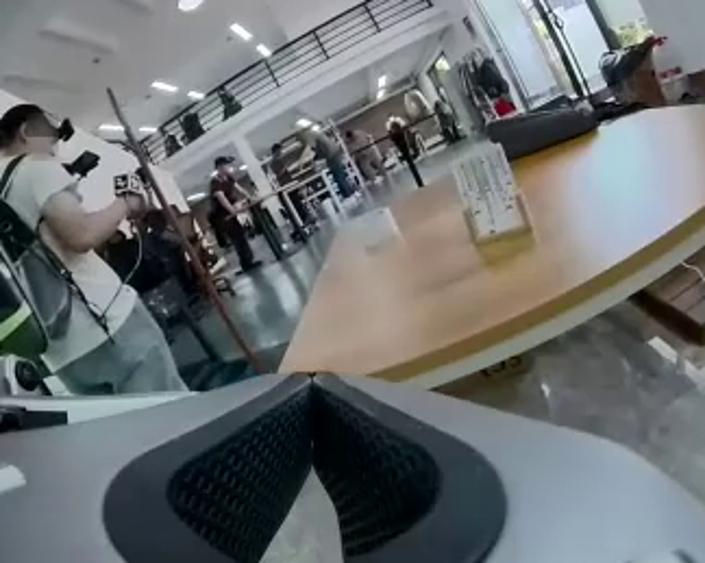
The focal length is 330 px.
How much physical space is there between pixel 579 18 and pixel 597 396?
12.724ft

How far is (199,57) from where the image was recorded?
15.481 ft

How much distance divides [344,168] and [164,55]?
13.180ft

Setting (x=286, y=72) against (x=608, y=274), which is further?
(x=286, y=72)

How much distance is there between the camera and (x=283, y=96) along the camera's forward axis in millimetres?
5080

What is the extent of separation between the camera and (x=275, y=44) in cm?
505.6

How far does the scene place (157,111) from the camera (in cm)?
518.2

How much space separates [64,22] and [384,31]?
547.8cm

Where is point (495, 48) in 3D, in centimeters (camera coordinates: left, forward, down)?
(-224.4, 395.4, -333.8)

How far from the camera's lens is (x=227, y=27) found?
4.496 metres

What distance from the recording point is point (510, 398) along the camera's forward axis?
111.6cm

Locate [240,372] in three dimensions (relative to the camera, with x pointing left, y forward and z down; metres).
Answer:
(0.570, 1.670, 0.490)

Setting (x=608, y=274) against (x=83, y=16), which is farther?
(x=83, y=16)

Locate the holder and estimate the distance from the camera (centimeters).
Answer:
(488, 194), 50.4 centimeters

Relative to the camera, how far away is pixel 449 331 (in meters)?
0.380

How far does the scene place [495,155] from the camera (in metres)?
0.477

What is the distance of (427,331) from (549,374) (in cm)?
97.3

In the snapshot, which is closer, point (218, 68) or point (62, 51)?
point (62, 51)
